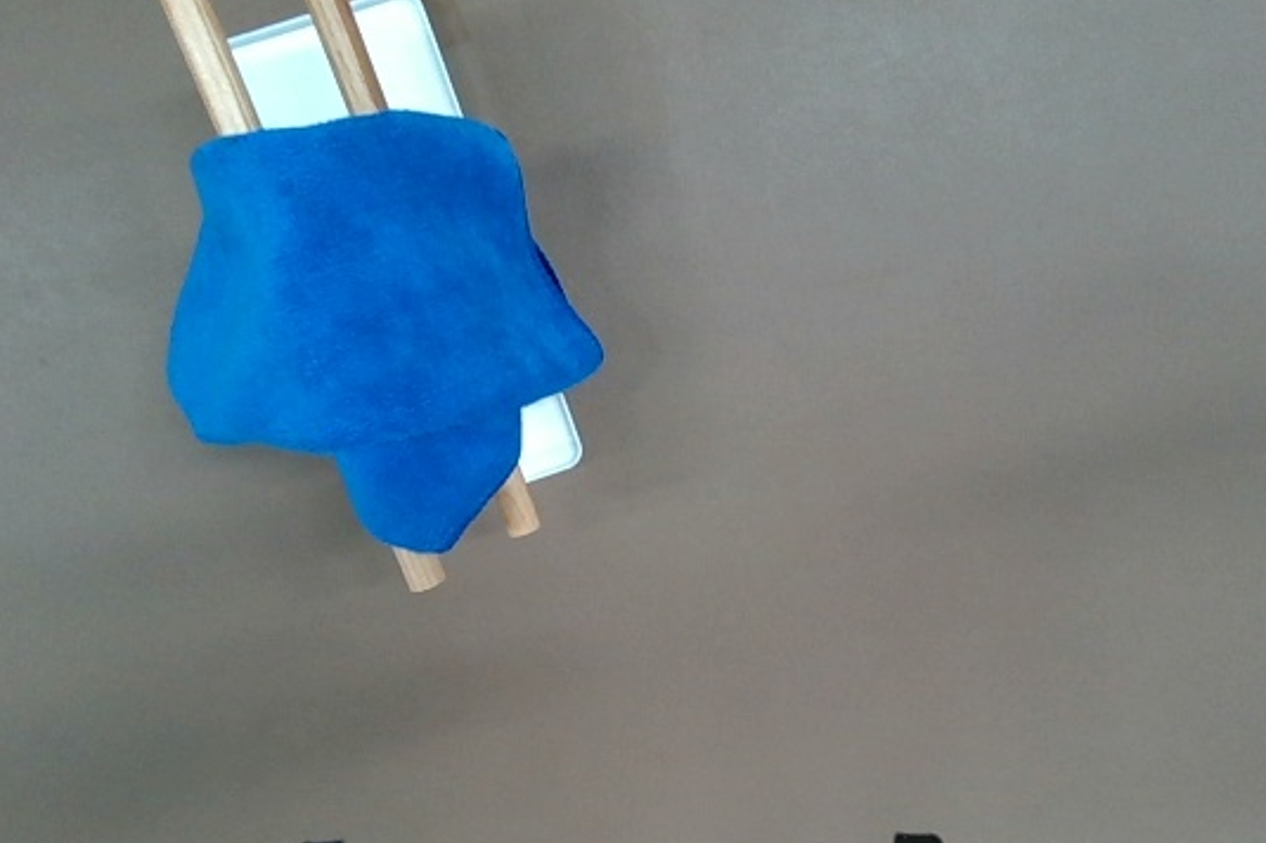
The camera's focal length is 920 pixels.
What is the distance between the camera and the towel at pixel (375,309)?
About 33.1 cm

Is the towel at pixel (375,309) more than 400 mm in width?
No

